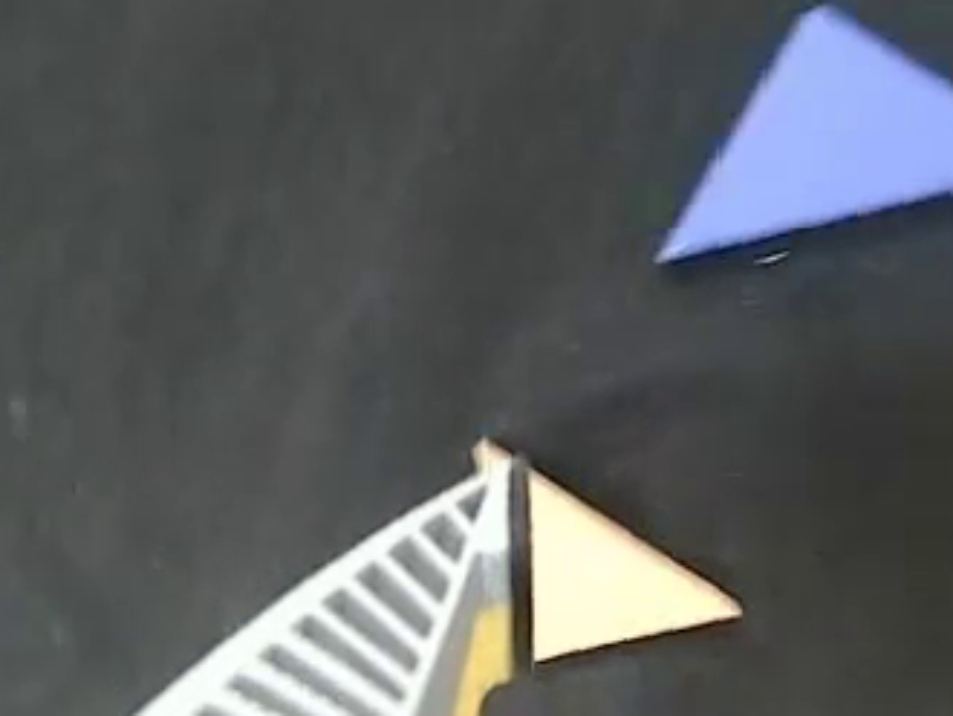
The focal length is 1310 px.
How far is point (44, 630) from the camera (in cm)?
20.2
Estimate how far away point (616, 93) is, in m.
0.213
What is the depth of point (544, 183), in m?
0.211
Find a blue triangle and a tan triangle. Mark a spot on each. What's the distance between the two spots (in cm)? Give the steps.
Blue triangle: pixel (847, 131), depth: about 21.3 cm
Tan triangle: pixel (605, 587), depth: about 20.3 cm
Offset in the image plane: about 8.2 cm
Depth offset = 21.3 - 20.3 = 1.0 cm
Distance = sqrt(offset in the image plane^2 + depth offset^2) = sqrt(8.2^2 + 1.0^2) = 8.3 cm
